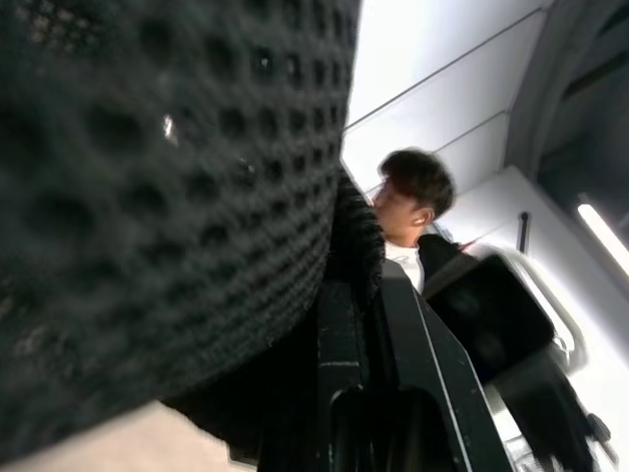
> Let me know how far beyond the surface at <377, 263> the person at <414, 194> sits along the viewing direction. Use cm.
84.7 cm
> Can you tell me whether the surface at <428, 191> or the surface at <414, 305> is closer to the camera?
the surface at <414, 305>
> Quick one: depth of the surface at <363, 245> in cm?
7.5 cm
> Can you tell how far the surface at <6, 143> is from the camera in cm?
4.8 cm
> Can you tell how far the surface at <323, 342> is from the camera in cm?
6.3 cm
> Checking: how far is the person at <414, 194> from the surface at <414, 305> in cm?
88.4 cm
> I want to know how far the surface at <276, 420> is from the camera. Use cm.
6.0 cm
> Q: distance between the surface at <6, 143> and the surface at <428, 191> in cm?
92.8 cm
